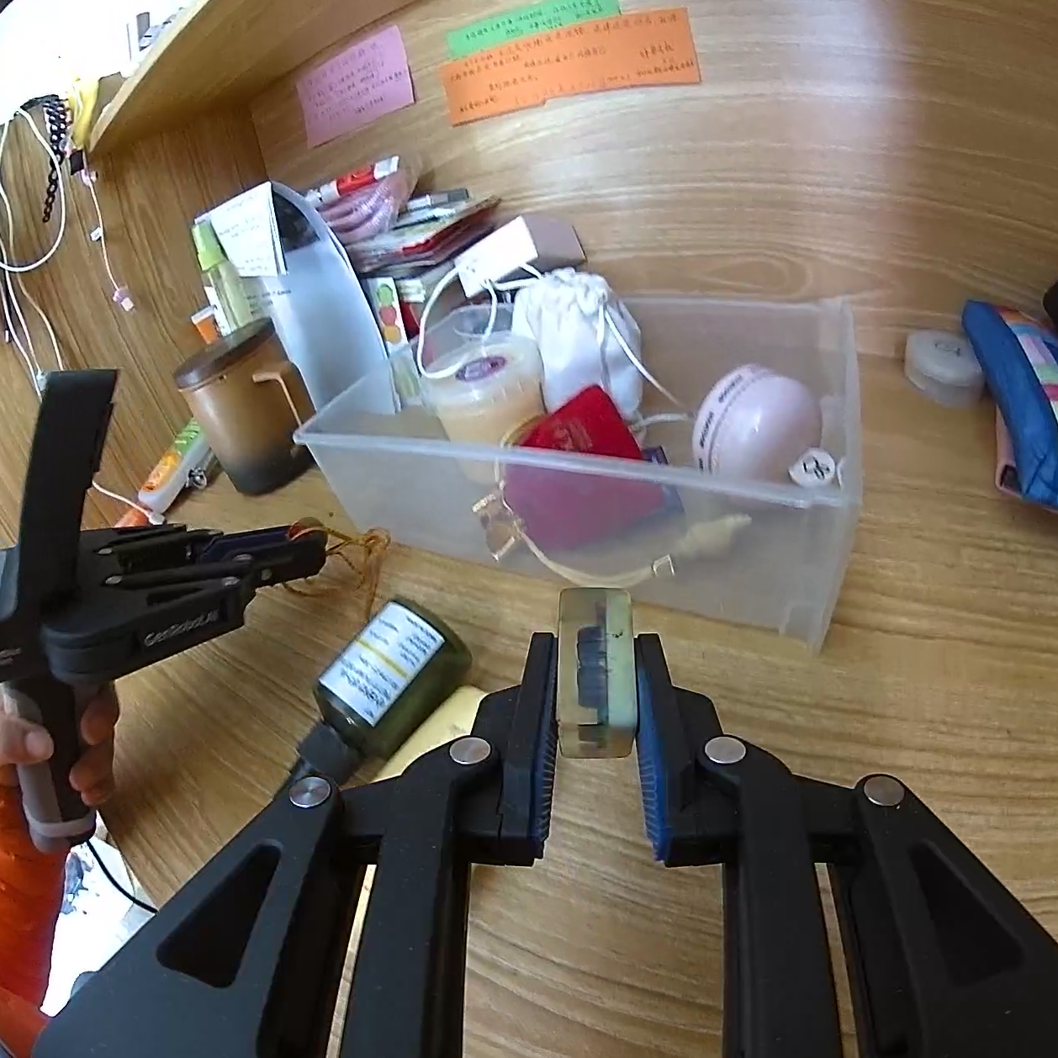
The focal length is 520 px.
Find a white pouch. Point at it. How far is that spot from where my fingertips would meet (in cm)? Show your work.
Where the fingertips would meet: pixel (593, 667), depth ≈ 12.9 cm
White pouch: pixel (585, 335), depth ≈ 24.6 cm
Forward = object depth - fingertip depth = 24.6 - 12.9 = 11.7 cm
Right of the fingertips ≈ -0.3 cm
Down from the fingertips ≈ -13.0 cm
Straight-line distance = sqrt(forward^2 + right^2 + down^2) = sqrt(11.7^2 + (-0.3)^2 + (-13.0)^2) = 17.5 cm
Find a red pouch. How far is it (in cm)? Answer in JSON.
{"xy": [566, 509], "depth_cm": 19.1}
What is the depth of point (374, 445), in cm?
20.8
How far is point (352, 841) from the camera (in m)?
0.06
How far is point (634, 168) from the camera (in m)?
0.32
